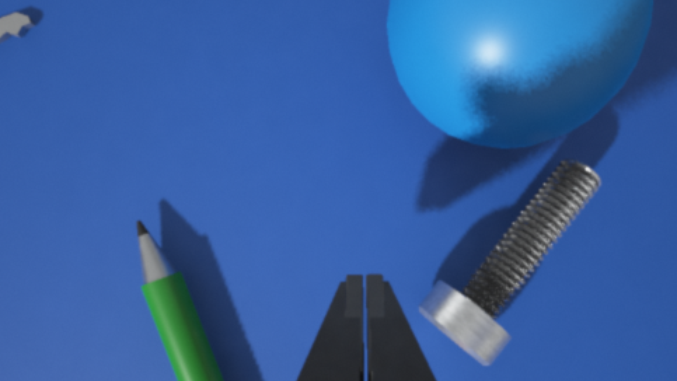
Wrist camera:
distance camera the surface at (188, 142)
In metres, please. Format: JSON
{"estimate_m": 0.175}
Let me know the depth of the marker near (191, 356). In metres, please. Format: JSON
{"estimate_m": 0.157}
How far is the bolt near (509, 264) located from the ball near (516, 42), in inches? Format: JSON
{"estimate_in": 3.0}
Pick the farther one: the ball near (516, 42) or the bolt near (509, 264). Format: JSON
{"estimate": "bolt"}
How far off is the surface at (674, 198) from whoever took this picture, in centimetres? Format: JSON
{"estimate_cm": 17.9}
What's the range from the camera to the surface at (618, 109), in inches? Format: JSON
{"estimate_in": 7.1}
